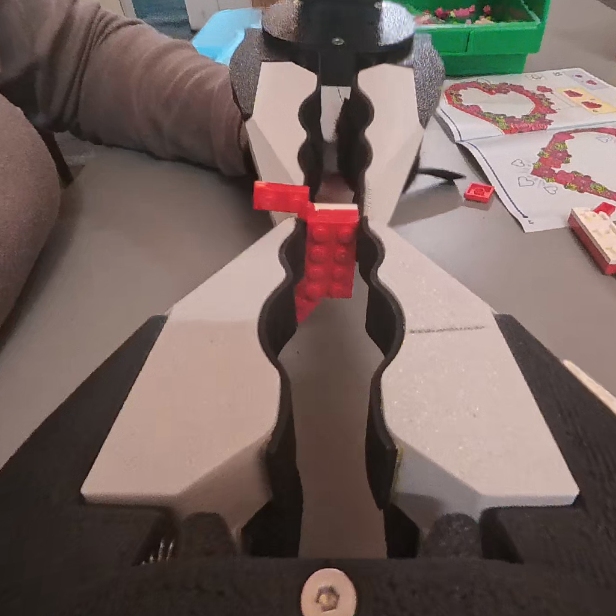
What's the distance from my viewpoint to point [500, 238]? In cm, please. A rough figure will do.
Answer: 27 cm
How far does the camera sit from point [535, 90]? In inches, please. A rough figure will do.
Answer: 16 in
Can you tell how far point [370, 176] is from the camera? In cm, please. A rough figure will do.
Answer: 16 cm
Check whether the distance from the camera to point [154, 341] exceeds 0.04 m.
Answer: yes
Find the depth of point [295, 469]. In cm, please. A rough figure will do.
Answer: 19 cm
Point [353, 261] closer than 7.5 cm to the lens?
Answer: no
